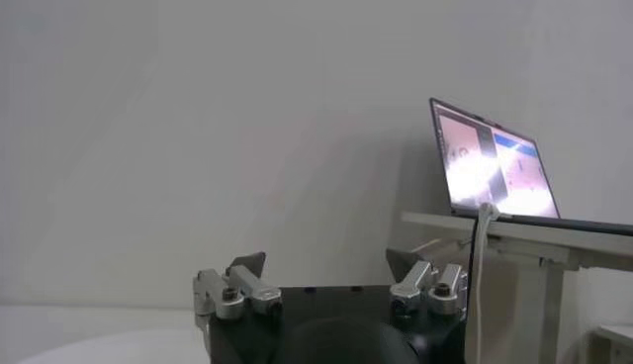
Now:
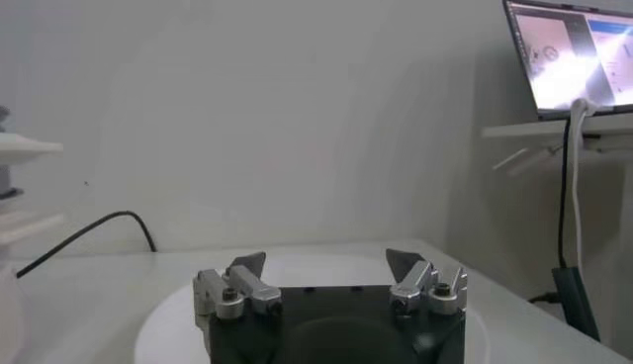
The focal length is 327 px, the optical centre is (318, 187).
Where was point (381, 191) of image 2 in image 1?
[296, 261]
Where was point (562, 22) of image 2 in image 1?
[474, 130]
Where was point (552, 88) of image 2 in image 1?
[464, 186]
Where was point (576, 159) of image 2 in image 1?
[481, 255]
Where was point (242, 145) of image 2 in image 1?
[148, 188]
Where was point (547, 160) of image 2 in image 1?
[456, 252]
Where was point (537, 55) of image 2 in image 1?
[454, 154]
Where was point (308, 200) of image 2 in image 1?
[213, 261]
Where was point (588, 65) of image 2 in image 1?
[492, 172]
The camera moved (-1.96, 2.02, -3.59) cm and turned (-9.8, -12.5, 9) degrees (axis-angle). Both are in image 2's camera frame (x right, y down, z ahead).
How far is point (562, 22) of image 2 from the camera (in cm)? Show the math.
Same point in image 1: (474, 130)
Lens distortion: small
Without the rotation = (474, 130) rotated by (9.8, 12.5, -9) degrees = (568, 21)
Parallax in x = 568 − 562 = 6 px, too small to triangulate
Estimated depth ≈ 63.1 cm
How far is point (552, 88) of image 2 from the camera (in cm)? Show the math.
Same point in image 1: (464, 186)
Lens distortion: small
Without the rotation = (464, 186) rotated by (9.8, 12.5, -9) degrees = (558, 92)
Parallax in x = 558 − 552 = 6 px, too small to triangulate
Estimated depth ≈ 57.7 cm
